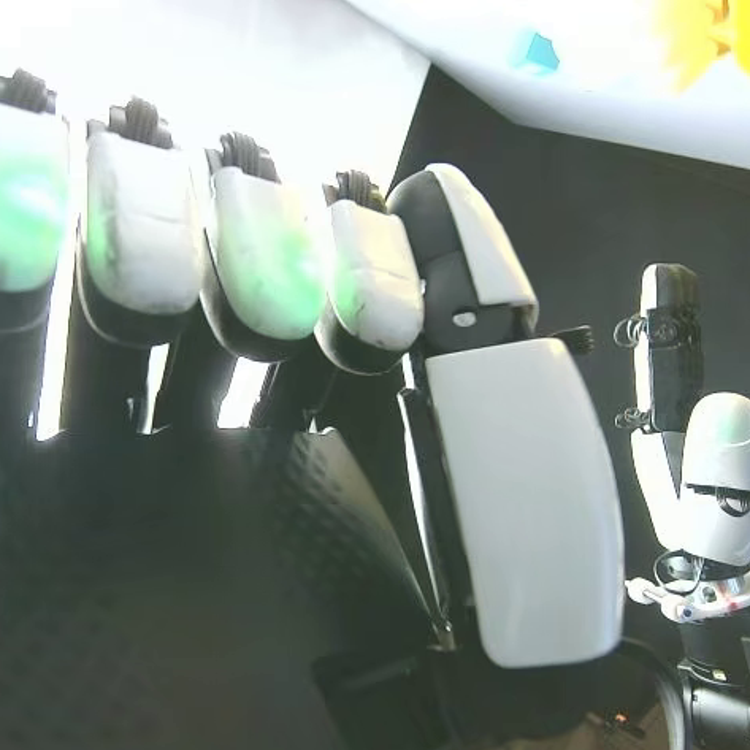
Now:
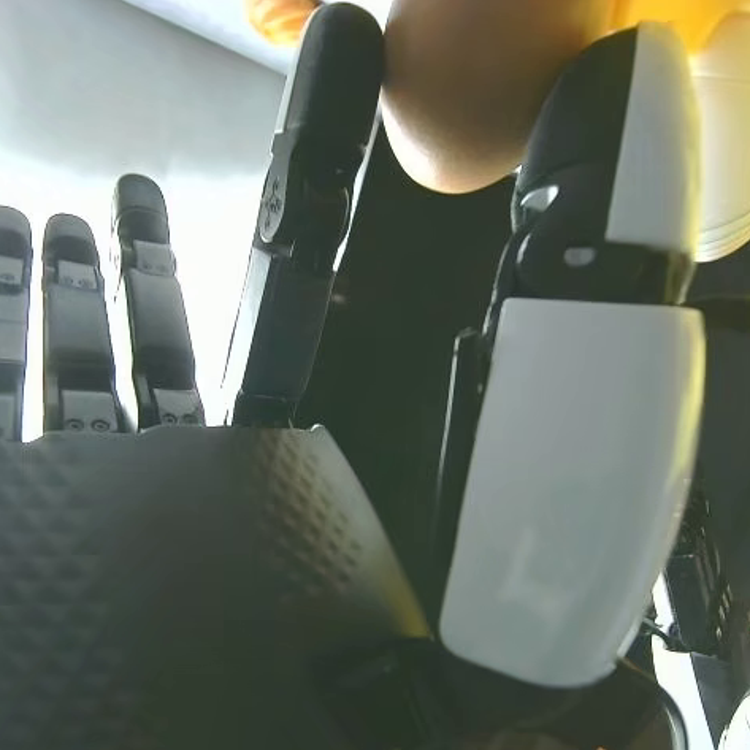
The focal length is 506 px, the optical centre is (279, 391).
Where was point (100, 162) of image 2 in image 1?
[198, 48]
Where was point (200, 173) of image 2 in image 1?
[274, 75]
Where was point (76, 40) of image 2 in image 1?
out of view
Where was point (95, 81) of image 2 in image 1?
out of view
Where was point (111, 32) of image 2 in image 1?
out of view
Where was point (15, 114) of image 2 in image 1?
out of view
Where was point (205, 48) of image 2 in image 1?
out of view
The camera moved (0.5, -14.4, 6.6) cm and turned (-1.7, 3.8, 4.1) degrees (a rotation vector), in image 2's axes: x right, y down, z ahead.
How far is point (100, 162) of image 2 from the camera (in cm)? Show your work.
Same point in image 1: (198, 48)
Lens distortion: too large to triangulate
Depth ≈ 34.4 cm
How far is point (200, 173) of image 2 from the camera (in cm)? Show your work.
Same point in image 1: (274, 75)
Lens distortion: too large to triangulate
Depth ≈ 40.3 cm
